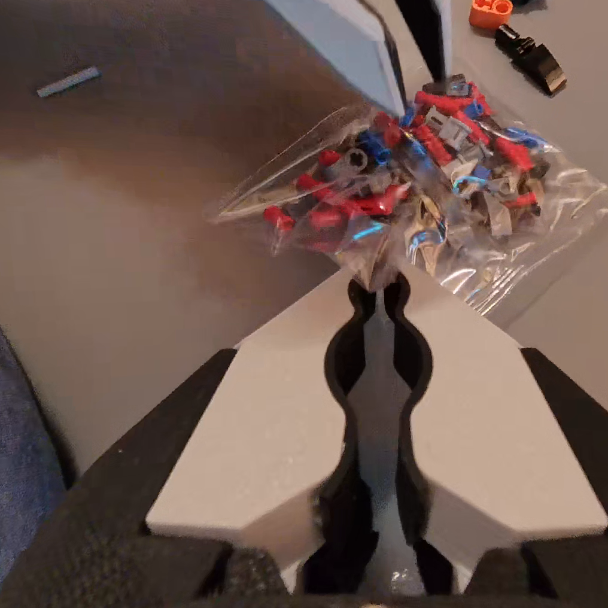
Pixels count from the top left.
depth of the spot at <358, 33>
No need to be exact. 12 cm.
Checking: how far is the spot at <565, 376> from my camera right now? No need to be exact. 8 cm.
At what distance from the camera does the spot at <87, 451> appear? No need to be exact. 17 cm.
